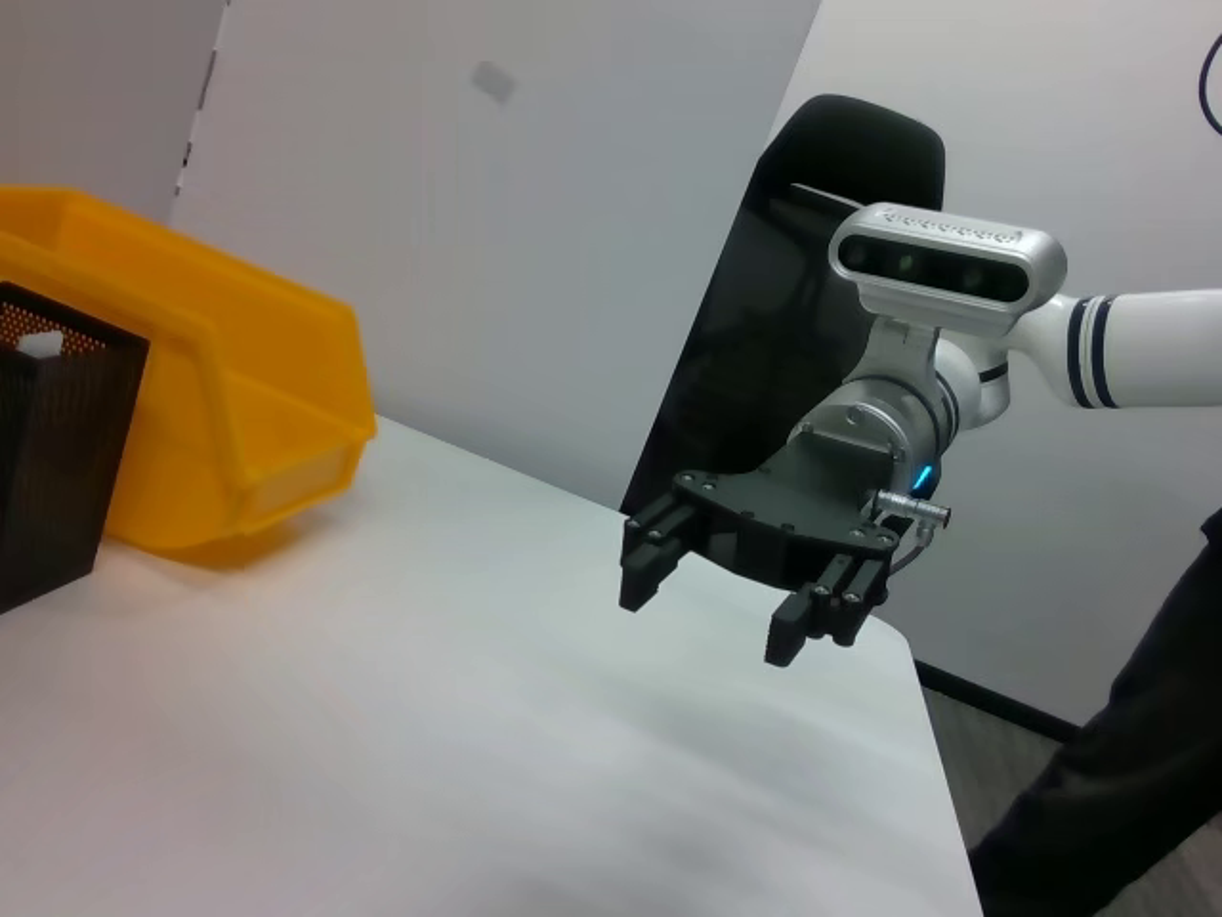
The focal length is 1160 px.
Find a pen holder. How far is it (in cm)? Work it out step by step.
Location: (48, 461)
Edges: (74, 310), (74, 579)
Size in pixels = 579 - 310 = 269 px
Actual size ≈ 11.4 cm
Distance = focal length * actual size / size in pixels = 1160 * 11.4 / 269 = 49.2 cm
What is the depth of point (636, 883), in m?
0.446
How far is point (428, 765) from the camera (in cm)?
46.9
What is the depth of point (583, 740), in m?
0.532
